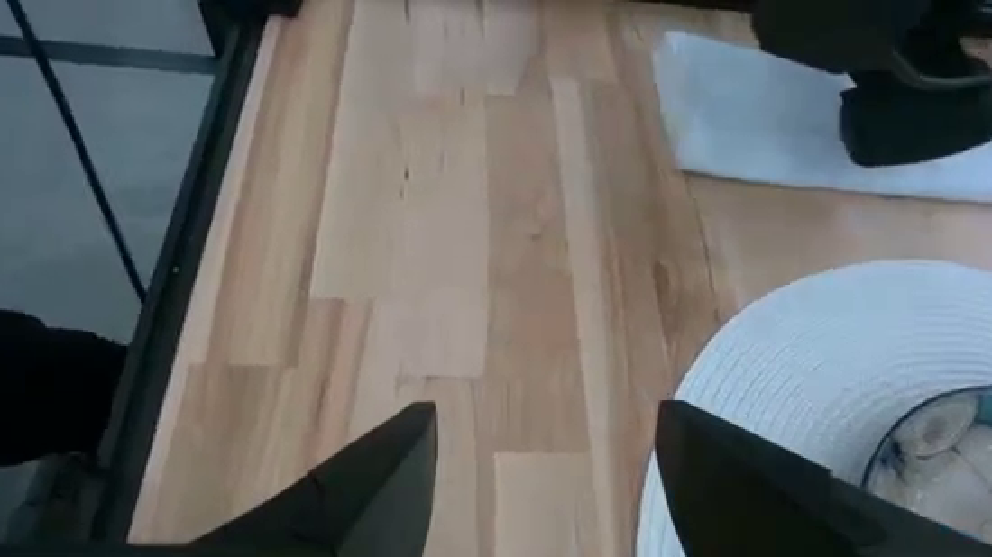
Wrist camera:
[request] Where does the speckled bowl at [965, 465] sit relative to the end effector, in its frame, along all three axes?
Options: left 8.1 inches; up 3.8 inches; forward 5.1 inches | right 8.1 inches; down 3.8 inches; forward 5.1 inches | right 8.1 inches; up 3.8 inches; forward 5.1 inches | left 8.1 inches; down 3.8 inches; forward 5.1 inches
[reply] right 8.1 inches; down 3.8 inches; forward 5.1 inches
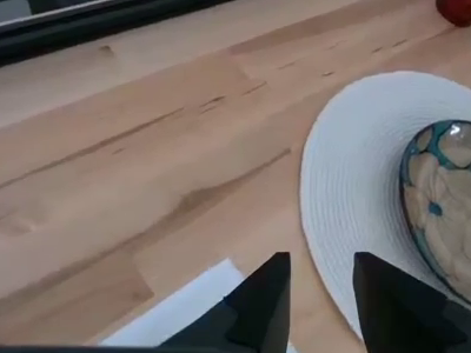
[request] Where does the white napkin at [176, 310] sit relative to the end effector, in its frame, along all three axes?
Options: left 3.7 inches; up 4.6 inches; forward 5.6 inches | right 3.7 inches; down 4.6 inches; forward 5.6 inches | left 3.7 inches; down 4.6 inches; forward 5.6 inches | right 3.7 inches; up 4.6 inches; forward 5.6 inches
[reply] left 3.7 inches; down 4.6 inches; forward 5.6 inches
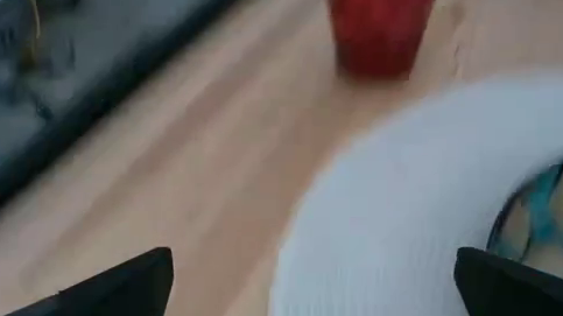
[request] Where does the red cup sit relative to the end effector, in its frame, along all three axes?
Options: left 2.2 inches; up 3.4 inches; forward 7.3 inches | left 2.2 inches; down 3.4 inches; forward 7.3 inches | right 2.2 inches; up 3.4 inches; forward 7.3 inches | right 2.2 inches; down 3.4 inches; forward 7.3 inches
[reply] right 2.2 inches; up 3.4 inches; forward 7.3 inches
